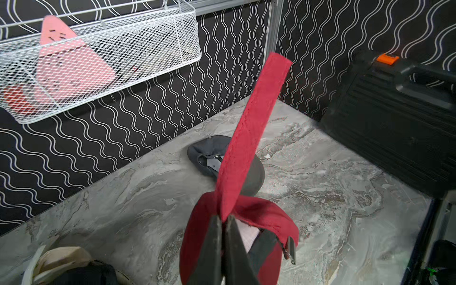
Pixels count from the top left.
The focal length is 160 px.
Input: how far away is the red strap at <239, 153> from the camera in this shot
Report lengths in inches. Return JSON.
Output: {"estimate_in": 3.7}
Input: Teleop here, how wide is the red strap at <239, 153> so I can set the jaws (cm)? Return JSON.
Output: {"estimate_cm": 1.6}
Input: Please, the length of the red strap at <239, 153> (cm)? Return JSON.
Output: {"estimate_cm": 9.4}
